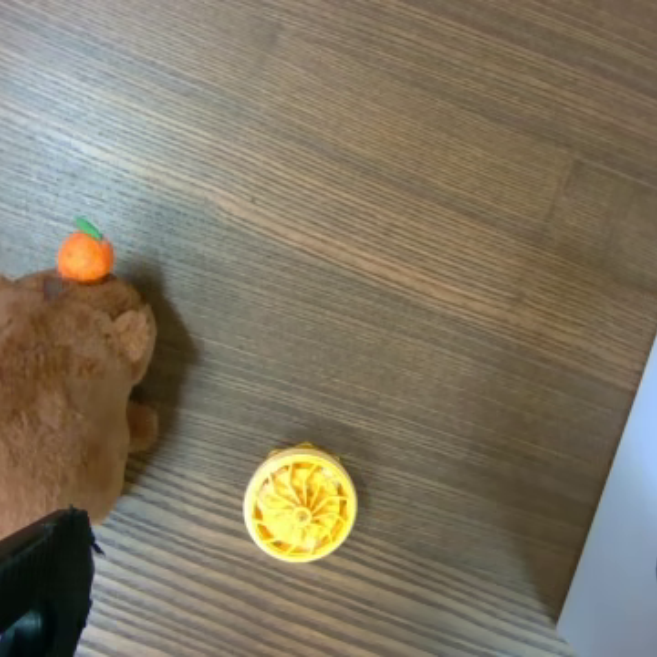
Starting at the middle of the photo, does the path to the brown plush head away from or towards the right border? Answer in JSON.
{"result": "away from"}
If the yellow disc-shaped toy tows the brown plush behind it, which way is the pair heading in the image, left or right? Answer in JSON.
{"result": "right"}
